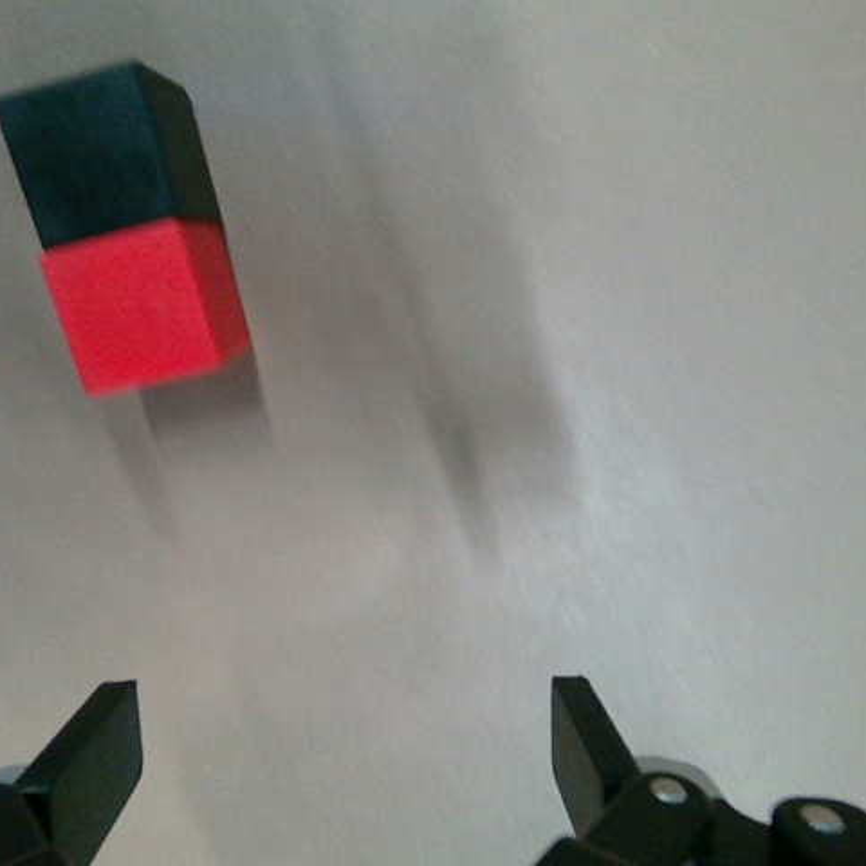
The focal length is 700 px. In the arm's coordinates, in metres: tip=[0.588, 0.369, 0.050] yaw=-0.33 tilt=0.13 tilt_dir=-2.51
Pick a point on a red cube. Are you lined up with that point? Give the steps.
Red cube: at (145, 307)
Going straight down, the gripper lands at: (366, 599)
Gap right in the picture ≈ -0.044 m
Gap up in the picture ≈ 0.089 m
Picture right, in the arm's axes = (cos(yaw), sin(yaw)) = (cos(-0.33), sin(-0.33)) = (0.946, -0.324)
Picture up, in the arm's axes = (-sin(yaw), cos(yaw)) = (0.324, 0.946)
Move = gap right × picture right + gap up × picture up = -0.044 × (0.946, -0.324) + 0.089 × (0.324, 0.946) = (-0.013, 0.098) m
Target = tip + move = (0.588, 0.369) + (-0.013, 0.098) = (0.575, 0.467) m
Length of the move = √((-0.013)² + 0.098²) = 0.099 m
Lined up (within 0.02 m)? 0.099 ≥ 0.02, so no
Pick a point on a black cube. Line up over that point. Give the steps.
Black cube: at (101, 152)
Going straight down, the gripper lands at: (366, 599)
Gap right in the picture ≈ -0.050 m
Gap up in the picture ≈ 0.122 m
Picture right, in the arm's axes = (cos(yaw), sin(yaw)) = (cos(-0.33), sin(-0.33)) = (0.946, -0.324)
Picture up, in the arm's axes = (-sin(yaw), cos(yaw)) = (0.324, 0.946)
Move = gap right × picture right + gap up × picture up = -0.050 × (0.946, -0.324) + 0.122 × (0.324, 0.946) = (-0.008, 0.132) m
Target = tip + move = (0.588, 0.369) + (-0.008, 0.132) = (0.580, 0.501) m
Length of the move = √((-0.008)² + 0.132²) = 0.132 m
Lined up already (within 0.02 m)? 0.132 ≥ 0.02, so no
